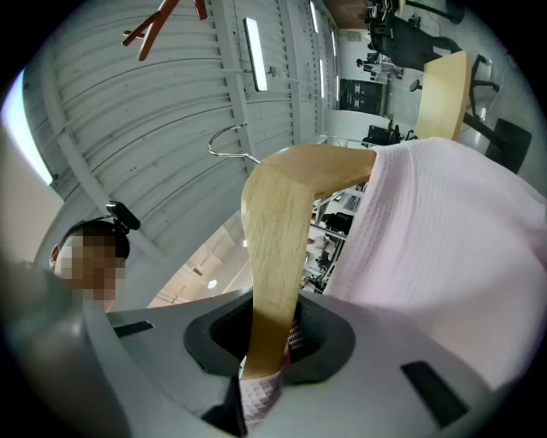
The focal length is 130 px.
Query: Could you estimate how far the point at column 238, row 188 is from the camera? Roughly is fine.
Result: Roughly 216 cm.
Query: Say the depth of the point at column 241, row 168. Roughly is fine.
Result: It's about 211 cm away.
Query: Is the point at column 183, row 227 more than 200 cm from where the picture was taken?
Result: nope
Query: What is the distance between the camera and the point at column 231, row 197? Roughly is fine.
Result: Looks like 205 cm.
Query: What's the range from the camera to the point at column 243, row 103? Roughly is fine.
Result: The depth is 140 cm.
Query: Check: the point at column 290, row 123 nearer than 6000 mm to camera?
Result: yep
